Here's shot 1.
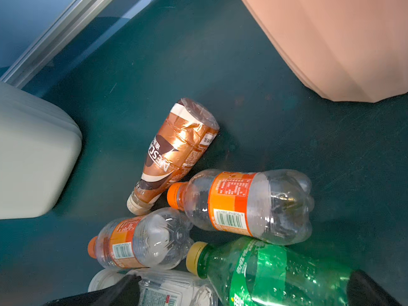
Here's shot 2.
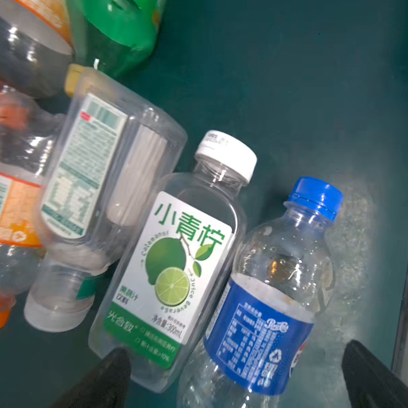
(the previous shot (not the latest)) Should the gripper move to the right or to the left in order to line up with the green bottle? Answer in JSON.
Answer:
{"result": "right"}
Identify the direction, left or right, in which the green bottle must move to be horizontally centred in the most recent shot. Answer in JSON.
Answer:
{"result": "right"}
